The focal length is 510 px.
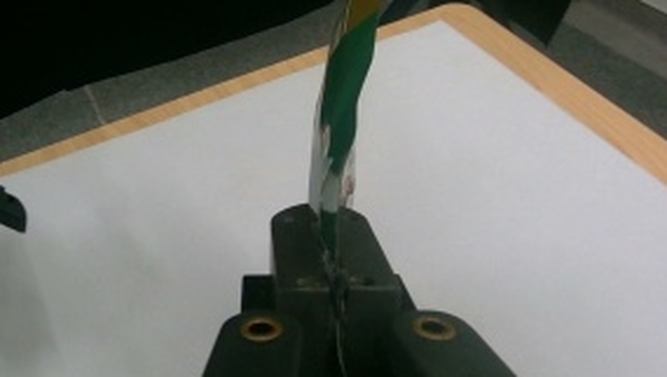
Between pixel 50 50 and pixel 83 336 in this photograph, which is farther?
pixel 50 50

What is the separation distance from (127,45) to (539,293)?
1182 mm

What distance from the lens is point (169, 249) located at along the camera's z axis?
31.8 cm

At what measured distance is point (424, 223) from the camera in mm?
342

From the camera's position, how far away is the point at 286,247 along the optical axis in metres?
0.096

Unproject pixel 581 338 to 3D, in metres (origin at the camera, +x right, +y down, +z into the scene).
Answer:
(0.137, 0.084, 0.296)

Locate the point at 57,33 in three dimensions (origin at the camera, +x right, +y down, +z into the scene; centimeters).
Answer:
(-62.6, -35.2, 110.1)

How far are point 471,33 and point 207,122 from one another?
0.895 feet

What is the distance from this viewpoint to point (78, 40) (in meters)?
1.140

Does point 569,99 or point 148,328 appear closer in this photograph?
point 148,328

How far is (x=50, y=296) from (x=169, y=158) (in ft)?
0.424

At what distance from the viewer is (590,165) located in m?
0.382

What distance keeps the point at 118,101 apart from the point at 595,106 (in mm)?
1109

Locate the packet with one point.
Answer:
(345, 113)

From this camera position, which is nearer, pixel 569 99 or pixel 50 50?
pixel 569 99

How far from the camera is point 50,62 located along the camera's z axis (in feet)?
3.694

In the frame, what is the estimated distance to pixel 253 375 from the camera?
0.061 meters

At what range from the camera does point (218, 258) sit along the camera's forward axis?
315 mm
